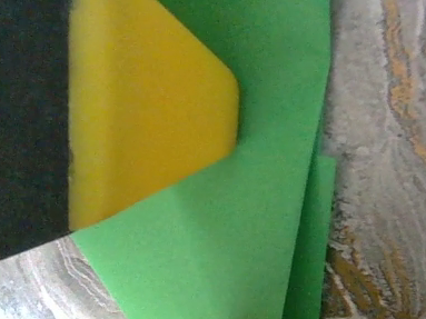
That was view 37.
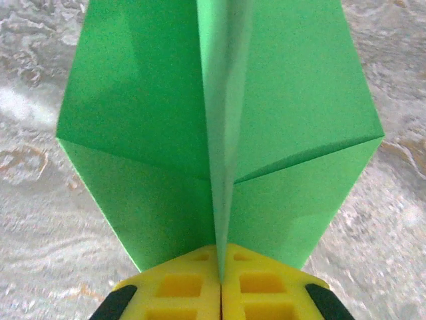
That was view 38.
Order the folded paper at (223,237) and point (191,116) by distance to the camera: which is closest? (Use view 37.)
point (191,116)

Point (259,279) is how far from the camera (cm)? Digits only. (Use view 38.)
7.0

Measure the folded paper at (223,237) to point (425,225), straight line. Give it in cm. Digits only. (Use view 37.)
3.9

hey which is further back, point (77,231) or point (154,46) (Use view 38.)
point (77,231)

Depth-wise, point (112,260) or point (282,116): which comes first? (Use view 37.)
point (282,116)

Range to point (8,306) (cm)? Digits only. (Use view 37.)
14.9

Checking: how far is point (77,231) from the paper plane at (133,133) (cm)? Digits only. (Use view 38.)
7.7

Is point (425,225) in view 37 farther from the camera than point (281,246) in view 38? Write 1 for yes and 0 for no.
0

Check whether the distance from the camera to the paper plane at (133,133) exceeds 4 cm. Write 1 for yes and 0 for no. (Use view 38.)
1

